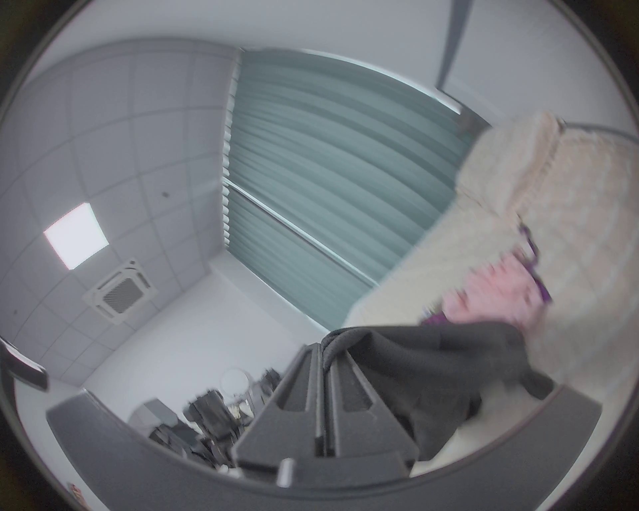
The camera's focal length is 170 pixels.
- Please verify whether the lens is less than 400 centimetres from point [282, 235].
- Yes.
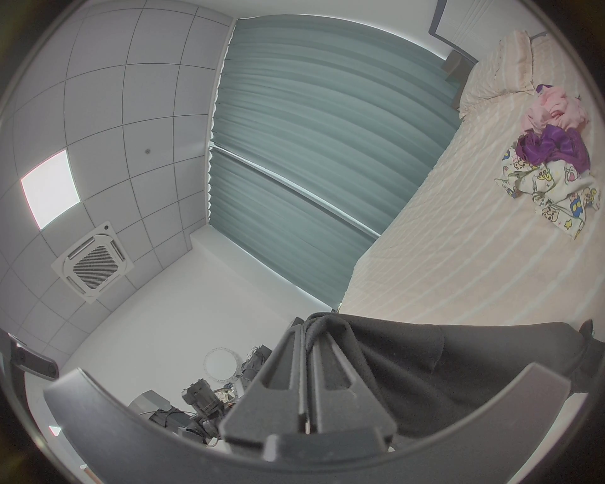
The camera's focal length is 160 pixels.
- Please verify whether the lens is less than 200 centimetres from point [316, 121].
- Yes.
